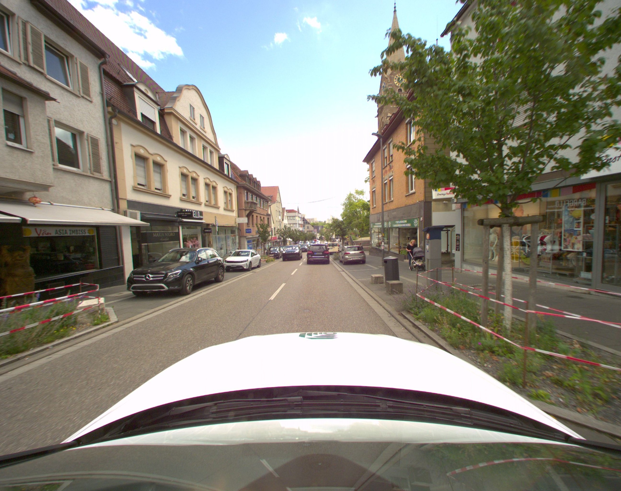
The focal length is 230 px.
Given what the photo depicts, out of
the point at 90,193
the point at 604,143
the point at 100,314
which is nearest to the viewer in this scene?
the point at 604,143

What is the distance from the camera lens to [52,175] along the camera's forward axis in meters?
7.30

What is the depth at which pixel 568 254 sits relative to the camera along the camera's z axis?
6823 millimetres

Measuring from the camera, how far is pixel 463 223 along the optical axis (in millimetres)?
9878

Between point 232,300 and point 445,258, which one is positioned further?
point 445,258

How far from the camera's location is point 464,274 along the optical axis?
31.1ft

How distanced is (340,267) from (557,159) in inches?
554

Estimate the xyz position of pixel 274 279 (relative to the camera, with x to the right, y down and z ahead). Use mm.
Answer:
(-1937, 1676, 11078)

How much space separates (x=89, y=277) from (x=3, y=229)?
309cm

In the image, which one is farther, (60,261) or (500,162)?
(60,261)

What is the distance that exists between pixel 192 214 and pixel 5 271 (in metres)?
9.02

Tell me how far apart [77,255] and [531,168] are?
47.5 feet

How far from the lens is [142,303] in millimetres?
6989

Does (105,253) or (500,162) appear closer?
(500,162)

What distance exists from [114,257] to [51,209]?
339 cm

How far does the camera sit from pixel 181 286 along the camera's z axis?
25.7 feet

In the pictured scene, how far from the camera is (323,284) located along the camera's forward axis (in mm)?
9219

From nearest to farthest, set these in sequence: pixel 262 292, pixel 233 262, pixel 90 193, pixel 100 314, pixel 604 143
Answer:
pixel 604 143, pixel 100 314, pixel 262 292, pixel 90 193, pixel 233 262

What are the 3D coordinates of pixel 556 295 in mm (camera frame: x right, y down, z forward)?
(5912, 1229, 5677)

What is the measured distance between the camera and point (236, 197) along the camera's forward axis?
88.9 ft

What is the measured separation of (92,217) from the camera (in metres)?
8.13

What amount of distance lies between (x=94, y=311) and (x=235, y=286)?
488cm

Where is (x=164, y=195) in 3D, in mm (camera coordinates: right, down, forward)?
(-9076, -2901, 14074)
